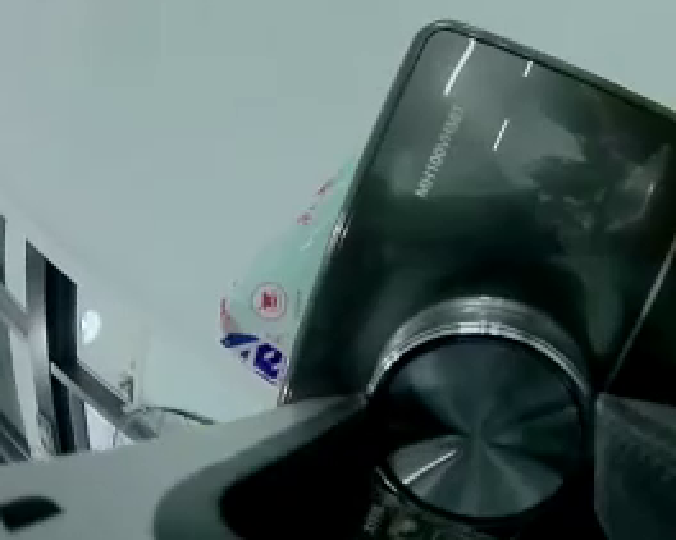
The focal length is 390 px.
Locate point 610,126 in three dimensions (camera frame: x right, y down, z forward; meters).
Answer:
(0.072, -0.039, 0.082)

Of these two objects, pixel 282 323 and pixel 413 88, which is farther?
pixel 282 323

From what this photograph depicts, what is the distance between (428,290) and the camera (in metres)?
0.11

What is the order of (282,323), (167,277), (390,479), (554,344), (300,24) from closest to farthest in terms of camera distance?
(554,344) → (390,479) → (282,323) → (300,24) → (167,277)

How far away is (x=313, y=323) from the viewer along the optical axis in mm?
132

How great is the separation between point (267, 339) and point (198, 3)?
42.74 inches

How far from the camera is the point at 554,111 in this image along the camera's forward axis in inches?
3.48

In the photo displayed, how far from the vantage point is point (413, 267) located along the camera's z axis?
4.48 inches

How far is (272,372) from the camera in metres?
0.32

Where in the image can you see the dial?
(477, 431)

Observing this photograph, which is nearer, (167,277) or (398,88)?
(398,88)

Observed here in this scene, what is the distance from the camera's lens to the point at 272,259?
0.839ft

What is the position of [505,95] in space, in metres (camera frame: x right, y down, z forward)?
(0.045, -0.049, 0.094)

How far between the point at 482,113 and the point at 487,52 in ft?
0.06

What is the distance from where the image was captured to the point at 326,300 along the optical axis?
0.421 ft

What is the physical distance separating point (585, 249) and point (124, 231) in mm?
1341

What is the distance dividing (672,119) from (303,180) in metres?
0.93

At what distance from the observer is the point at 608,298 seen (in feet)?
0.30
